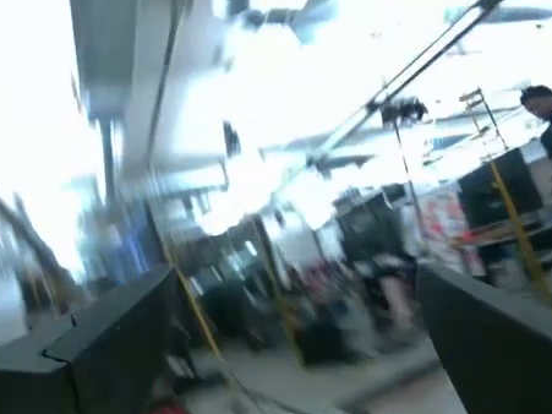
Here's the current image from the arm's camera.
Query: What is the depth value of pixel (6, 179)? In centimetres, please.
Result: 358.8
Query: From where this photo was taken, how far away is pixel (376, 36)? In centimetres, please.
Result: 357.0
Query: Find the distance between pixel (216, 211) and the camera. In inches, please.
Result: 192.3
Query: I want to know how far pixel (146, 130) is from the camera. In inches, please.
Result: 147.2
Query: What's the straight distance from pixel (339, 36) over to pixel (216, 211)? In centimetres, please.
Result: 246.9
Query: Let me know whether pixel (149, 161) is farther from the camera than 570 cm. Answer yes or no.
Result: No.
